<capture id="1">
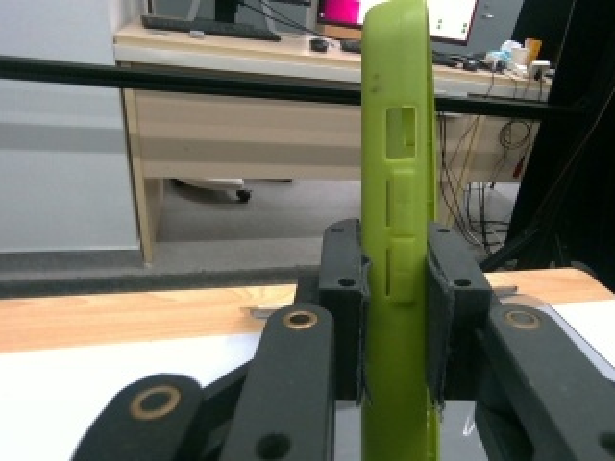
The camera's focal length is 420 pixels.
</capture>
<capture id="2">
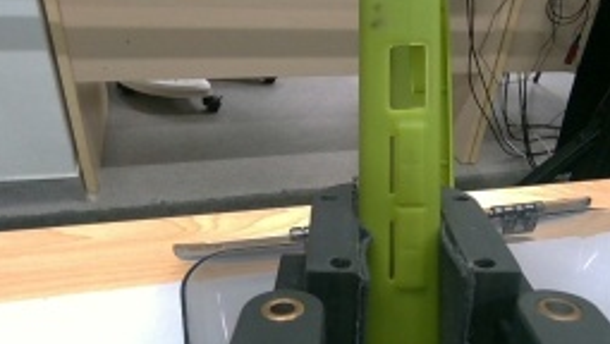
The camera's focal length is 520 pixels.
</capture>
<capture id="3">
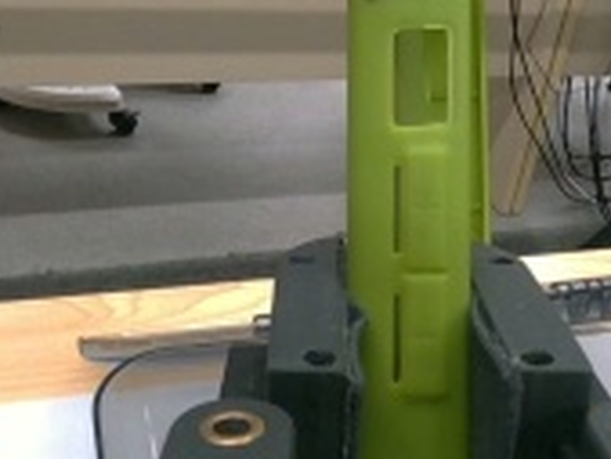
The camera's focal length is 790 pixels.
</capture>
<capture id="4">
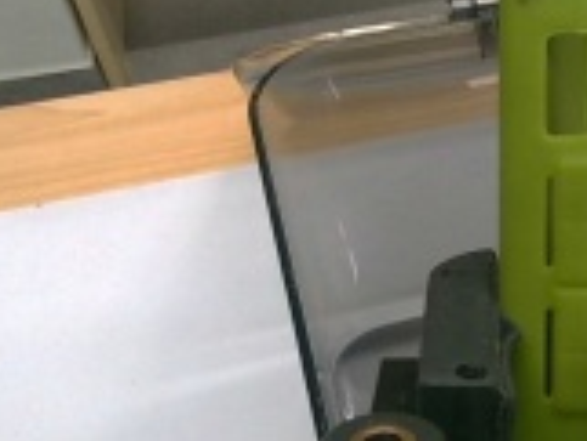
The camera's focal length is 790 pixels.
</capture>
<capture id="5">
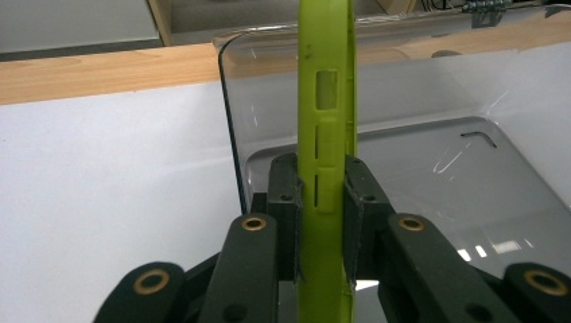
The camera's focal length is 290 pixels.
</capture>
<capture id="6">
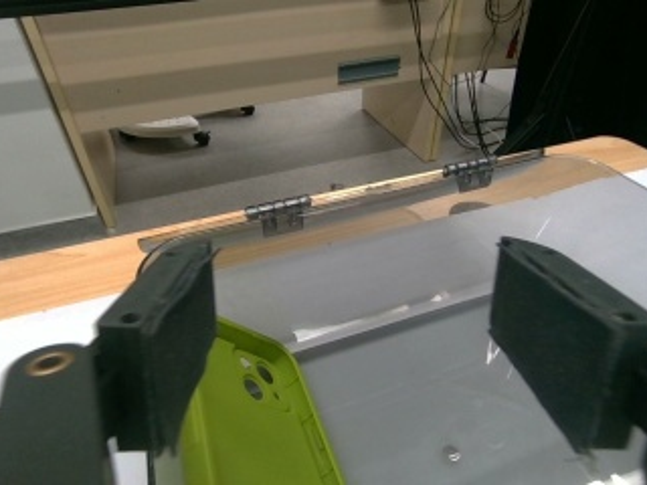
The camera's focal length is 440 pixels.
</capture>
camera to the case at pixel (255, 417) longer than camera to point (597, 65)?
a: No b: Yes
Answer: a: No
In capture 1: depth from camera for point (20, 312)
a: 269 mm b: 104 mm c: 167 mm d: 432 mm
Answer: d: 432 mm
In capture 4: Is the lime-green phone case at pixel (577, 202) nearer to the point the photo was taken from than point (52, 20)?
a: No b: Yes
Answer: b: Yes
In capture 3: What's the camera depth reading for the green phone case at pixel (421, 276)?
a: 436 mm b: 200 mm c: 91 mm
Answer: c: 91 mm
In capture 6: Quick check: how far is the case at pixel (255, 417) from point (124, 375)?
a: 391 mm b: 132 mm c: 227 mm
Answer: b: 132 mm
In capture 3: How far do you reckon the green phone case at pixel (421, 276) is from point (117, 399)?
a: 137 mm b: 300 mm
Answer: a: 137 mm
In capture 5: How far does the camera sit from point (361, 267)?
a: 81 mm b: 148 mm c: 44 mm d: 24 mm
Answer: a: 81 mm
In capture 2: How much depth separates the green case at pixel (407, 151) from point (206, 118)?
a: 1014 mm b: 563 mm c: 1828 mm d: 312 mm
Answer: c: 1828 mm
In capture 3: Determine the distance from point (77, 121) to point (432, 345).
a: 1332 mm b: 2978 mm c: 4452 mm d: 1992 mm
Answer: d: 1992 mm
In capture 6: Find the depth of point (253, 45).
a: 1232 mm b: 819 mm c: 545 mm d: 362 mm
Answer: a: 1232 mm
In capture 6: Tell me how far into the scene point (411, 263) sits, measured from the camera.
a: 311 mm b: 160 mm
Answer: a: 311 mm
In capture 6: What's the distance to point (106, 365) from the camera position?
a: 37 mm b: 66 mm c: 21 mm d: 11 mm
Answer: b: 66 mm
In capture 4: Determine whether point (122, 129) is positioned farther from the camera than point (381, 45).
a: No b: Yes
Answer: b: Yes
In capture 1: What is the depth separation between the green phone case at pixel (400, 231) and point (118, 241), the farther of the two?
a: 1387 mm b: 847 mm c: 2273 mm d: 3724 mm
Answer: a: 1387 mm
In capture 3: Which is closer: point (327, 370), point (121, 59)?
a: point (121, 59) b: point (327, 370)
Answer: b: point (327, 370)
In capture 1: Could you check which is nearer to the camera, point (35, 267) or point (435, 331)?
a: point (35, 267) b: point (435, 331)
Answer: b: point (435, 331)
